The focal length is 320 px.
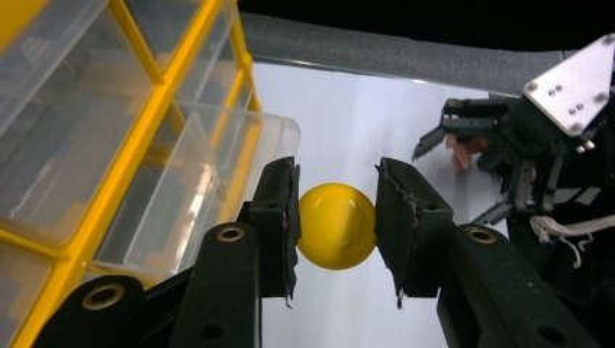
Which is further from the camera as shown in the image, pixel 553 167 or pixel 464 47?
pixel 464 47

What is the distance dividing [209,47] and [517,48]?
4.650 feet

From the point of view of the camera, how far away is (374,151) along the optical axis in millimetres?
440

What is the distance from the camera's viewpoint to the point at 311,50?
1.326 metres

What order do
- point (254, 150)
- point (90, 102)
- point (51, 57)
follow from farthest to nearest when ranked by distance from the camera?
point (254, 150) > point (90, 102) > point (51, 57)

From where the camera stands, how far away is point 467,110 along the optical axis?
0.311 m

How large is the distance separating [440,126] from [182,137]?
24.4cm

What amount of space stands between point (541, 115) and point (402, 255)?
0.891ft

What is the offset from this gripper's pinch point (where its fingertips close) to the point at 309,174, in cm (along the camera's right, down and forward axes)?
(-0.6, -0.5, 31.2)

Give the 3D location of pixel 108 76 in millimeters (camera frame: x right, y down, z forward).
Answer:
(-108, -53, 170)

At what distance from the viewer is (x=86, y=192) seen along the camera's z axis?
166 mm

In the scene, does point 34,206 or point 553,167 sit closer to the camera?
point 34,206

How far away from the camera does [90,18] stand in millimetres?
137

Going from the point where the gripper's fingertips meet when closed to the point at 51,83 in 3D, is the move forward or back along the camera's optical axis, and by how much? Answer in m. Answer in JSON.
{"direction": "forward", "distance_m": 0.027}

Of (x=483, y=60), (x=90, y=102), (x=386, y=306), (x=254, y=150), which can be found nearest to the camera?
(x=90, y=102)

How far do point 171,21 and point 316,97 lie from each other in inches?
11.57

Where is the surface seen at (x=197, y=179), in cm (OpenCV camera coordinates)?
(-8.6, 0.4, 25.0)

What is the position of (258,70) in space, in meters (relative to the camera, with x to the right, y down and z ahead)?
(-0.078, -0.171, 0.520)

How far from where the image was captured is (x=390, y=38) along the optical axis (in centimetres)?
135.2

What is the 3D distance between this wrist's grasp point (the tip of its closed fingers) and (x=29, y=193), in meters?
0.134

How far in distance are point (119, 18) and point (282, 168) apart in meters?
0.145

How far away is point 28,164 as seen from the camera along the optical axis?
0.134 meters

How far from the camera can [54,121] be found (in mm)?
143

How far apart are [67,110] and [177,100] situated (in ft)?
0.280

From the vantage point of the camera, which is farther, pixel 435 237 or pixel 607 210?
pixel 607 210

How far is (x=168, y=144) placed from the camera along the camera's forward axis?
0.785 feet

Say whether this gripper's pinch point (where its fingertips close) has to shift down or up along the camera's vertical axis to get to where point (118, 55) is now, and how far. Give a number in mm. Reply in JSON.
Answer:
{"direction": "up", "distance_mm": 73}
